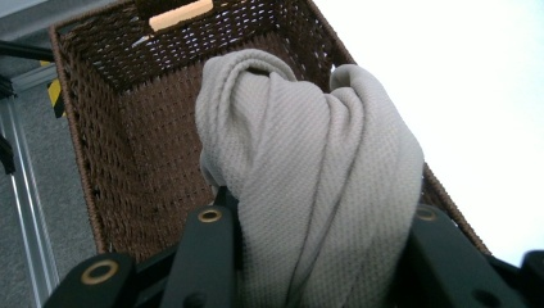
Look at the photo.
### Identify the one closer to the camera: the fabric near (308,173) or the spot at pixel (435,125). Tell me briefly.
The fabric near (308,173), by the look of it.

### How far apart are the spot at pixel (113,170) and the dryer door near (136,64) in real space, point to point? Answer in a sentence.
I can't see the dryer door here.

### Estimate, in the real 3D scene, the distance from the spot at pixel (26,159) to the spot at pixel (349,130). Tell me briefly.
Around 131.9 cm, point to point.

